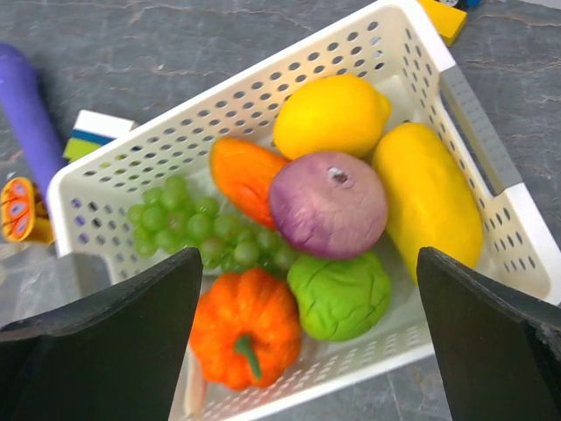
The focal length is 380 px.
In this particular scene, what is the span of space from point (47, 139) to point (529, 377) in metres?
0.435

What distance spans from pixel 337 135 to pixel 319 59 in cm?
5.6

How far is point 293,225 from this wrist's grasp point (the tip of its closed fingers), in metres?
0.067

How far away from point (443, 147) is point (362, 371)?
152 mm

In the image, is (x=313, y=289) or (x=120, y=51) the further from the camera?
(x=120, y=51)

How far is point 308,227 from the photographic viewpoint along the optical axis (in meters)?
0.212

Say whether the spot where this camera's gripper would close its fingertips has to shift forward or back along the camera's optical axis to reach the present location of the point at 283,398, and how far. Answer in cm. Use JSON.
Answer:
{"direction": "forward", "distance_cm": 6.6}

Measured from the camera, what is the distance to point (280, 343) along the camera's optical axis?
0.250 meters

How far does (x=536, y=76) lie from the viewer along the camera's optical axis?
0.276 meters

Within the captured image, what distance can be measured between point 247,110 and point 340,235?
0.137 metres

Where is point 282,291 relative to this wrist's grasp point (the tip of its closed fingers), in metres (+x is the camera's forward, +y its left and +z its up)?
(0.112, 0.009, -0.038)

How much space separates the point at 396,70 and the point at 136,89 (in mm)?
261

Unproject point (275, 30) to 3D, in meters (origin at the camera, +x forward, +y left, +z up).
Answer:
(0.359, 0.004, 0.170)

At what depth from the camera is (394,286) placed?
27.9cm

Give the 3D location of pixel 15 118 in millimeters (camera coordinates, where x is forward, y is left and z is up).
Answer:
(397, 261, 91)

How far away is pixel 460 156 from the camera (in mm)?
241

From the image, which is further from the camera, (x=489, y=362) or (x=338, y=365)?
(x=338, y=365)

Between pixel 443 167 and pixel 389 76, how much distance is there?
108 millimetres

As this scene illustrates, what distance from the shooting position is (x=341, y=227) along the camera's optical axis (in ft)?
0.682

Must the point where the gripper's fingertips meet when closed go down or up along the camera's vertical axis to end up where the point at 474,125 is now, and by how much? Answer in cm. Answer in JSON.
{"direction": "up", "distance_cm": 6.5}

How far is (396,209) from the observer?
0.800 feet

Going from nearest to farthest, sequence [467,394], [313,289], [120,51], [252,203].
[467,394] < [313,289] < [252,203] < [120,51]

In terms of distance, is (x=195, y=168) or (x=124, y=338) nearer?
(x=124, y=338)

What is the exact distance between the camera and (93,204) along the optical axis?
0.319 metres

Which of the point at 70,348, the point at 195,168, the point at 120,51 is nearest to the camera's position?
the point at 70,348

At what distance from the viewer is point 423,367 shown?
26.7 centimetres

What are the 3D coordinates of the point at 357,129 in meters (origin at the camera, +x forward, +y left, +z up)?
(0.257, -0.053, 0.056)
